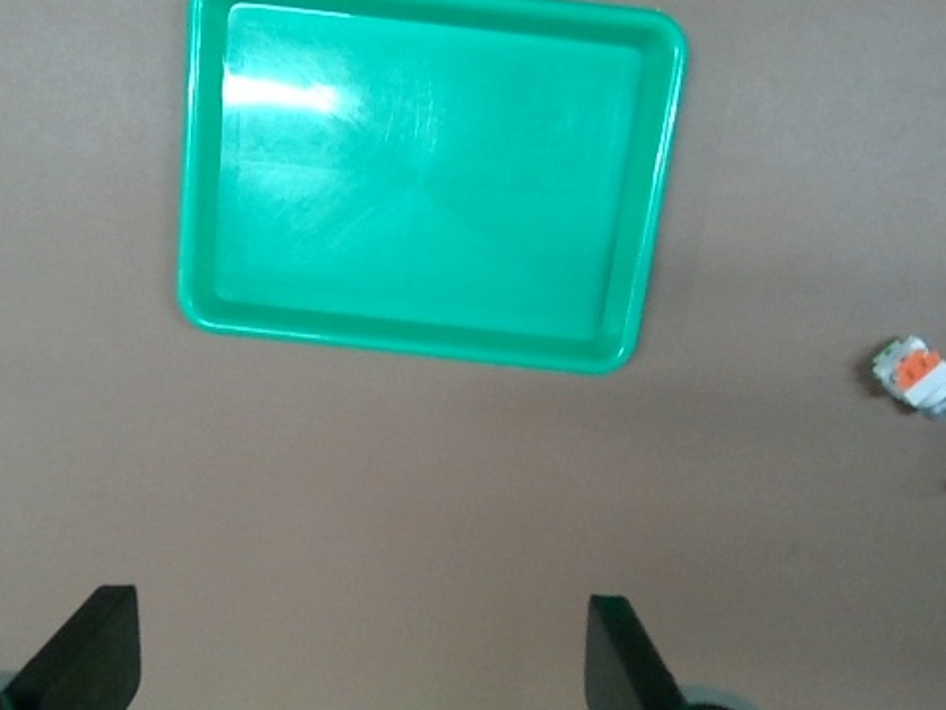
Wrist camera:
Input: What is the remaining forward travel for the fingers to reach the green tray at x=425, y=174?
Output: That'd be 40.3 cm.
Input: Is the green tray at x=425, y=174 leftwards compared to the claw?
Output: no
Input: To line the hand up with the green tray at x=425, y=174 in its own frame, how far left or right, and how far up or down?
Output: Shift 2.0 cm to the right and 15.5 cm up.
